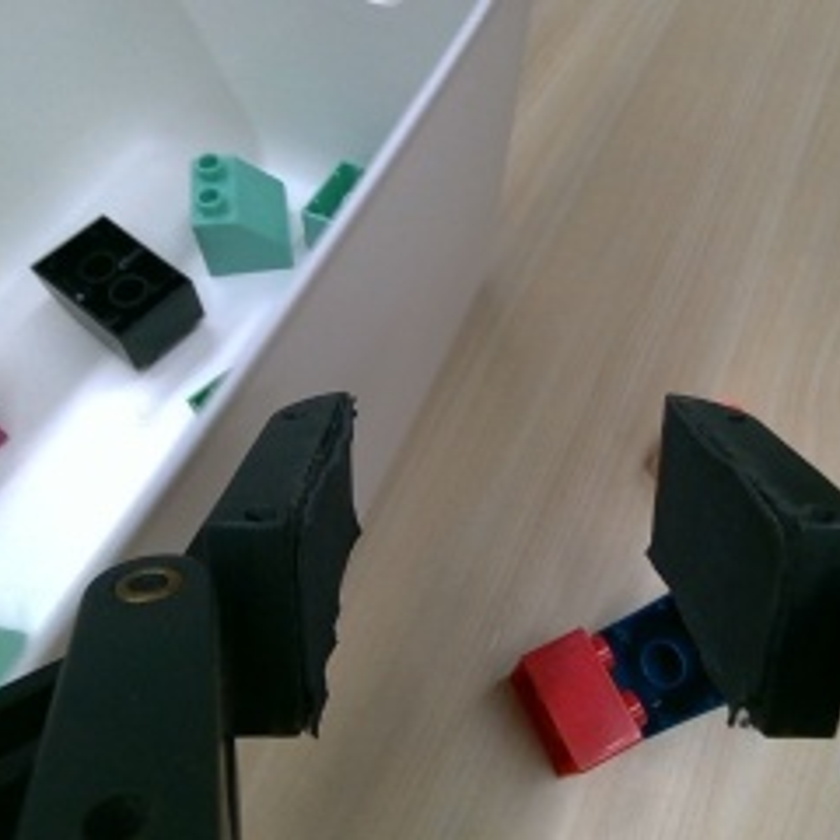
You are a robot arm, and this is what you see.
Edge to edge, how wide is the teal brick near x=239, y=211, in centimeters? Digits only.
3.4
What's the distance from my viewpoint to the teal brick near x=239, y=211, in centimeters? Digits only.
26.5
